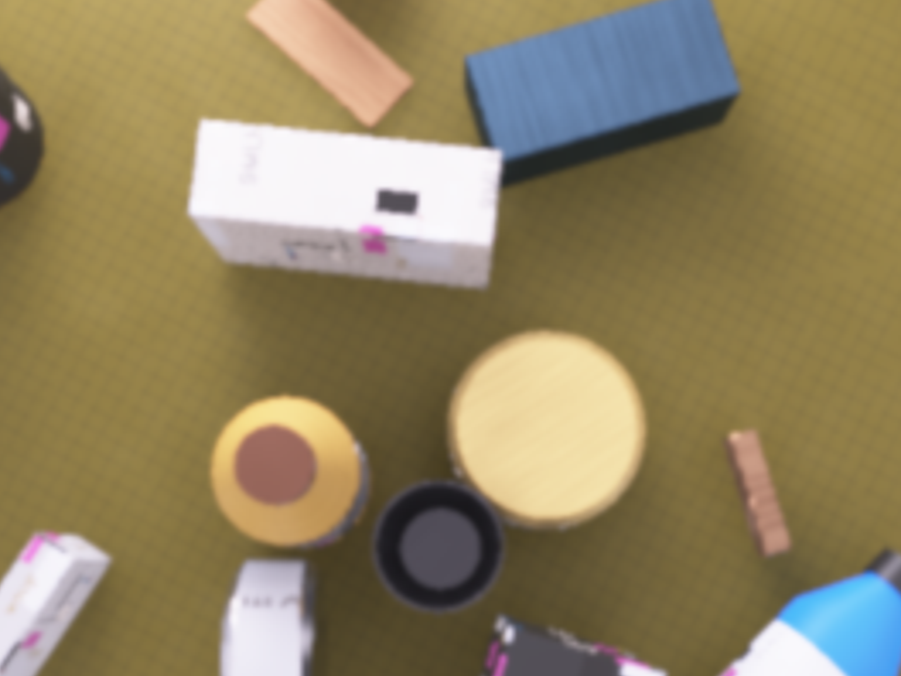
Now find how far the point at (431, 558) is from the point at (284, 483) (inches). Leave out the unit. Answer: 5.1
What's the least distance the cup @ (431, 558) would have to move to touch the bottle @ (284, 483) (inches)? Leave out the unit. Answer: 0.5
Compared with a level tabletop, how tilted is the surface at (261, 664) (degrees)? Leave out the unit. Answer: 3
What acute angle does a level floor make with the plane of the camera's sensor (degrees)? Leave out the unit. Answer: 9
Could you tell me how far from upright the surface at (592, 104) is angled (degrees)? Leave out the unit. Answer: 90
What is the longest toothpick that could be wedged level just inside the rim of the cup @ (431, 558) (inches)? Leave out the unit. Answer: 2.0
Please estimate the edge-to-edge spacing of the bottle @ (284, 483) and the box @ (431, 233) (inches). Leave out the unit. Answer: 2.7
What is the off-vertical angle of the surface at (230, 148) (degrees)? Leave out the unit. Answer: 90
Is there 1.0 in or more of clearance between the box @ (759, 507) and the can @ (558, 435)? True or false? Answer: true
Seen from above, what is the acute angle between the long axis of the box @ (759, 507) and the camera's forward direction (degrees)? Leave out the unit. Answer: 14
